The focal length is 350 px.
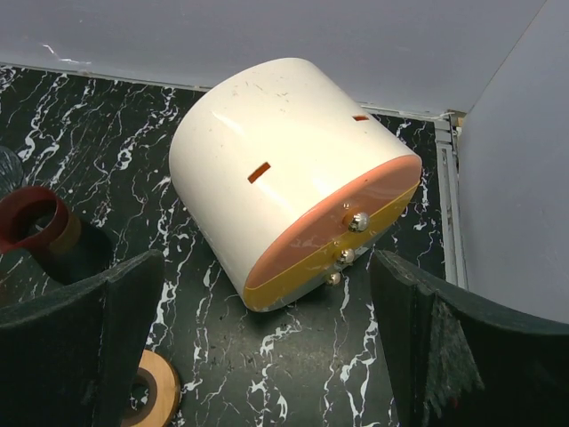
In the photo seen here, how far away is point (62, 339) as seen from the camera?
0.077 meters

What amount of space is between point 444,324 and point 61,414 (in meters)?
0.091

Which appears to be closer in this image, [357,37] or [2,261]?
[2,261]

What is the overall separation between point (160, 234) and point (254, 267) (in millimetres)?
285

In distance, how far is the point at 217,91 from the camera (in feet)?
1.097

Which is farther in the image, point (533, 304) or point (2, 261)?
point (2, 261)

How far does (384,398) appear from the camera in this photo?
1.429 feet

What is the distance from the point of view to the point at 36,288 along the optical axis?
0.482 metres

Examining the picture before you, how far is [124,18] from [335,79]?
0.385 metres

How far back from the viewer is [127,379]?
111 millimetres

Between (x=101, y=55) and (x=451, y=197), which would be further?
(x=101, y=55)

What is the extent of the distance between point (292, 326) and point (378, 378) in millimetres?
128

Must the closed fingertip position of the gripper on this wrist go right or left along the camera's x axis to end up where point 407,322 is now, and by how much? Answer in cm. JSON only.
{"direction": "right", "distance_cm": 4.5}

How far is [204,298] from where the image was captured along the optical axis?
48.6cm

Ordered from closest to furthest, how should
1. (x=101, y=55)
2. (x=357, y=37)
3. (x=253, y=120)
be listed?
(x=253, y=120), (x=357, y=37), (x=101, y=55)

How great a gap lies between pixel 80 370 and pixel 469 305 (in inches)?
3.78

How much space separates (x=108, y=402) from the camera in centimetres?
9.8

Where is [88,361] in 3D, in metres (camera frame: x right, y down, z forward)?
(-0.050, 0.037, 0.087)

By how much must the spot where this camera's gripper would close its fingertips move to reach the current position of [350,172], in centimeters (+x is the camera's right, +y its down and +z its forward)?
(6.1, -5.3, 13.3)

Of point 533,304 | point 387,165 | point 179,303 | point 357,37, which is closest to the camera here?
point 387,165

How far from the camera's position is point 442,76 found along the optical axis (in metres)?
0.607

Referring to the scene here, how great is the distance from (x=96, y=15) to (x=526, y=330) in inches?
29.56

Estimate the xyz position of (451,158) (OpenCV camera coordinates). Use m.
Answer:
(0.302, -0.105, 0.632)

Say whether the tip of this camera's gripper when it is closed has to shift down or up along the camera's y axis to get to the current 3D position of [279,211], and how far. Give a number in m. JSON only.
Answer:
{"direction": "up", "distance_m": 0.021}

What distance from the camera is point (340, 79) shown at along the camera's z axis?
2.114ft

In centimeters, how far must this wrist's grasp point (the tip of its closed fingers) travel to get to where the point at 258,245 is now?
14.1

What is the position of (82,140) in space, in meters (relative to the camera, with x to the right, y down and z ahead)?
(-0.356, -0.134, 0.607)
